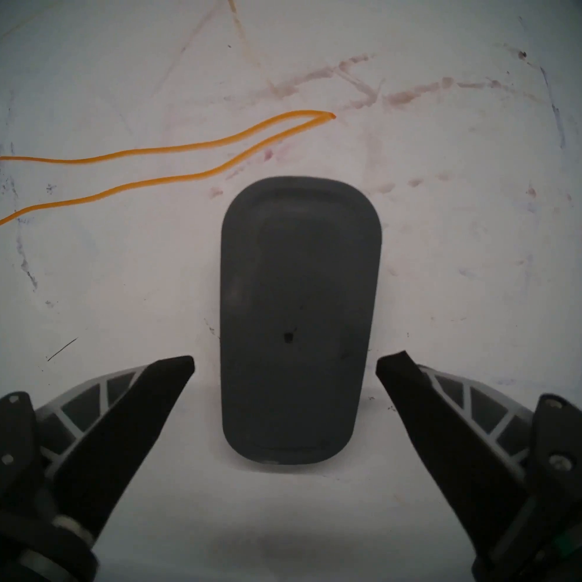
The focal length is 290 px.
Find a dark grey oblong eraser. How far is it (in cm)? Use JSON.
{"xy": [298, 321], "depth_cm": 10.6}
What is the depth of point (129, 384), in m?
0.083
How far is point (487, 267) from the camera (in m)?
0.127
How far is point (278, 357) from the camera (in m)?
0.109
